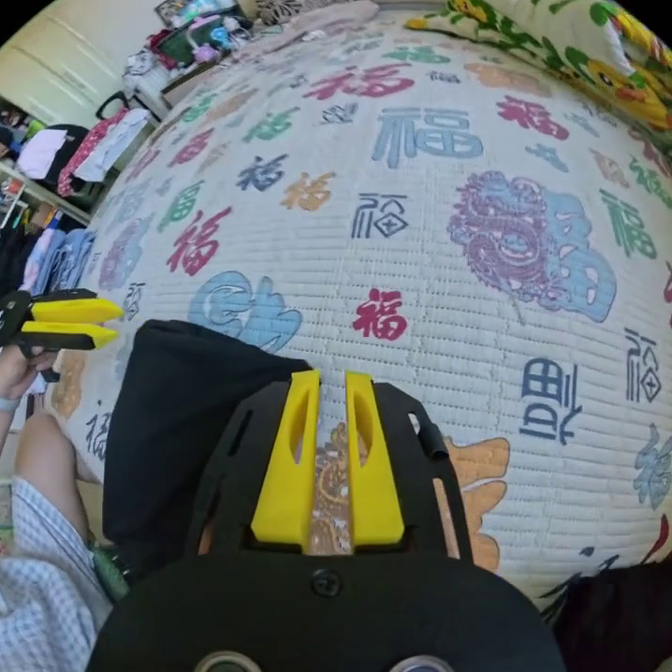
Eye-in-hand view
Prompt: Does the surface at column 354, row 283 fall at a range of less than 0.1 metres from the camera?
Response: nope

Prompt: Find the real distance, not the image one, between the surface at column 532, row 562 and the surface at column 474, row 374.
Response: 0.167 metres

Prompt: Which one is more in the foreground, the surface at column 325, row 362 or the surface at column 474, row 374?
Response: the surface at column 474, row 374

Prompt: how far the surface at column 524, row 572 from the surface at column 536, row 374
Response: 0.164 metres

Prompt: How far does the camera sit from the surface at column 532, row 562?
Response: 0.120 metres

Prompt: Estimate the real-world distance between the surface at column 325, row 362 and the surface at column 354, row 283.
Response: 0.073 metres

